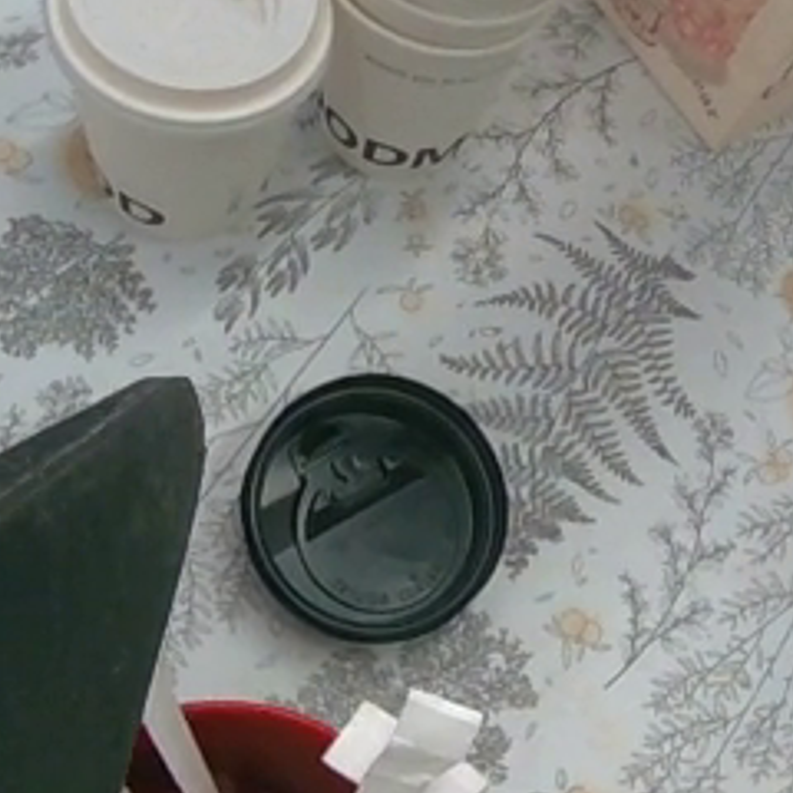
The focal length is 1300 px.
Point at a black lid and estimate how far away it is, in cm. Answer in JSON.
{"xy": [375, 503], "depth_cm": 45.6}
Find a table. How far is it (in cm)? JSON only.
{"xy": [645, 546], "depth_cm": 49.7}
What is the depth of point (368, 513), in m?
0.454
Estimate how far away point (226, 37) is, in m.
0.406
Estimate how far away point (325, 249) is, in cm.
51.5
